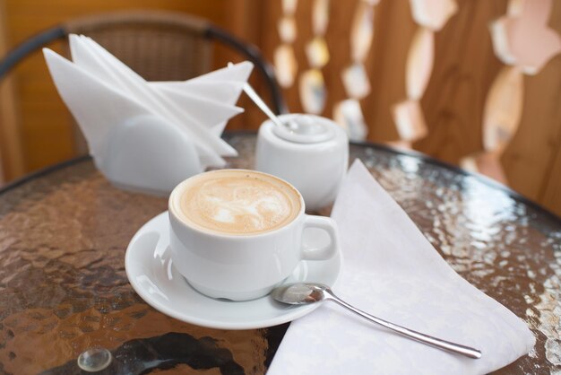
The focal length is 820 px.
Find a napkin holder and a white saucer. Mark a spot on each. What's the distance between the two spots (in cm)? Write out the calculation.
Napkin holder: at (148, 155), depth: about 69.9 cm
White saucer: at (198, 305), depth: about 57.4 cm
Difference across the image: about 12.2 cm
Depth difference = 69.9 - 57.4 = 12.5 cm
Straight-line distance = sqrt(difference across the image^2 + depth difference^2) = sqrt(12.2^2 + 12.5^2) = 17.5 cm
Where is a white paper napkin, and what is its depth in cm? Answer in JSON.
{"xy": [147, 117], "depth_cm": 68.4}
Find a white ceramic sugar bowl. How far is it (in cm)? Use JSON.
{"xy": [306, 156], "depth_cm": 68.1}
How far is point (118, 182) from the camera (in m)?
0.735
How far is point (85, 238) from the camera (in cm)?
67.3
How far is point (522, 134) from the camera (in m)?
0.902
